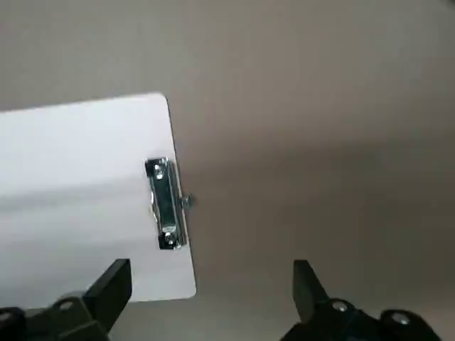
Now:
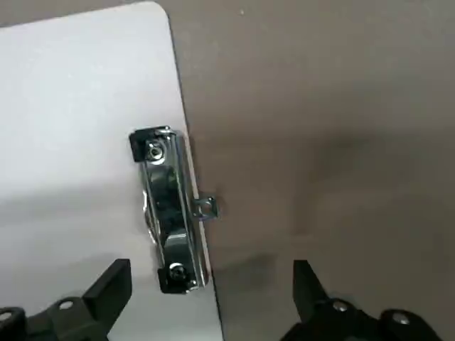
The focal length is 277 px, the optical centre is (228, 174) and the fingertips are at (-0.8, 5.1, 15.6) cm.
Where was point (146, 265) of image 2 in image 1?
[150, 233]
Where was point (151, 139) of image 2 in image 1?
[157, 165]
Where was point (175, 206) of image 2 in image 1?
[169, 201]
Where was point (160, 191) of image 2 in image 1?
[160, 193]
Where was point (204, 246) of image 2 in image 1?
[184, 224]
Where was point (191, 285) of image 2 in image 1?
[177, 245]
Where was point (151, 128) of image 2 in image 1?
[157, 159]
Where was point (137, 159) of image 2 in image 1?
[148, 175]
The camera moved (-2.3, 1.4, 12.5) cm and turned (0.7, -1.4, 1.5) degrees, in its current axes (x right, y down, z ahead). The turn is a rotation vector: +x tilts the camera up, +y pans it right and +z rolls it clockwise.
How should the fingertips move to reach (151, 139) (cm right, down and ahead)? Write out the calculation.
Match in image 1: (157, 165)
Lens distortion: small
With the camera's turn undone = (157, 165) rotated by (-0.7, 1.4, -1.5) degrees = (164, 170)
Shift in y = 170 - 139 = 31 px
Pixels from centre = 170 - 174 = -4 px
Depth = (focal length * move down - pixels from centre * move ahead) / shift = (277 * 1.4 - (-4) * 12.5) / 31 = (387.8 - (-50)) / 31 = 437.8 / 31 = 14.1 cm
Right of the camera = (x - centre x) * depth / focal length = (151 - 228) * 14.1 / 277 = -3.9 cm
Down from the camera = (y - centre y) * depth / focal length = (139 - 174) * 14.1 / 277 = -1.8 cm
From the fingertips = (right, down, depth) - fingertips = (-3.9, -1.8, 14.1) - (-0.8, 5.1, 15.6) = (-3.1, -6.9, -1.5) cm
Between the fingers? no
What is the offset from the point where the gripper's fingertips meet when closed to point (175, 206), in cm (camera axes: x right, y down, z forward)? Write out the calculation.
Match in image 1: (169, 201)
Lens distortion: small
With the camera's turn undone = (169, 201) rotated by (-0.7, 1.4, -1.5) degrees = (177, 206)
Shift in x = 177 - 175 = 2 px, too small to triangulate
Depth ~ 14.7 cm
Right of the camera = (x - centre x) * depth / focal length = (175 - 228) * 14.7 / 277 = -2.8 cm
Down from the camera = (y - centre y) * depth / focal length = (206 - 174) * 14.7 / 277 = 1.7 cm
From the fingertips = (right, down, depth) - fingertips = (-2.8, 1.7, 14.7) - (-0.8, 5.1, 15.6) = (-2.0, -3.4, -0.9) cm
Between the fingers? no
